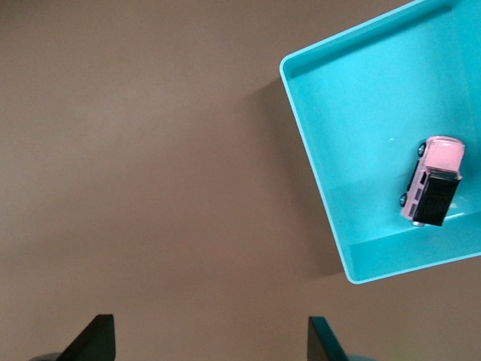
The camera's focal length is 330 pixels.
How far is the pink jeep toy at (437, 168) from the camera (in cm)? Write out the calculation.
Physical size ≈ 13.0 cm
Edge pixels: (417, 225), (449, 137)
Size in pixels = √((449 − 417)² + (225 − 137)²) = 94 px
Distance from the camera = focal length × physical size / size in pixels = 330 × 13.0 / 94 = 45.6 cm
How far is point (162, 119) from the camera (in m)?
0.525
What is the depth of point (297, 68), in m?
0.471
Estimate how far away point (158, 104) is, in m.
0.518
